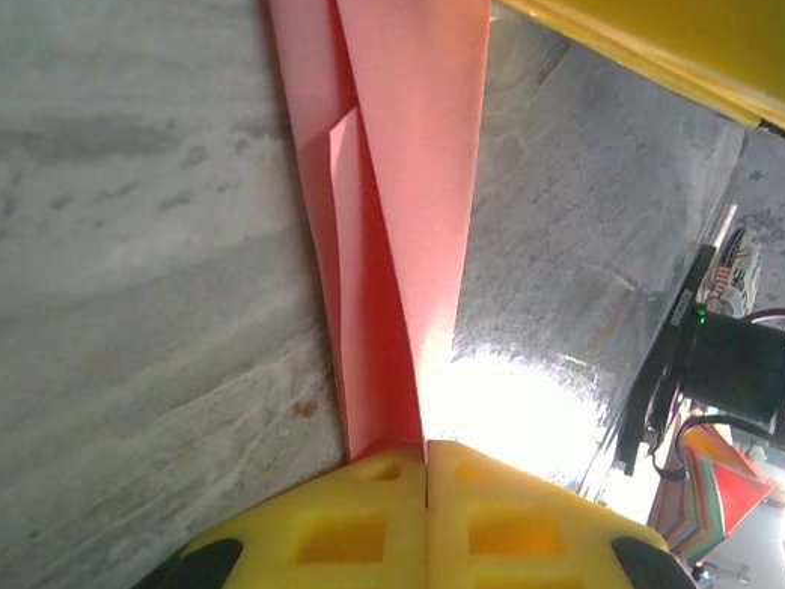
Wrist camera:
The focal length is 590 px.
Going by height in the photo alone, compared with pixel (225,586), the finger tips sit higher.
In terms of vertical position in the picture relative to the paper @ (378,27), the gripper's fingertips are further down.
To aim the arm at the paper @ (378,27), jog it 1 centimetre to the left and 7 centimetres up.
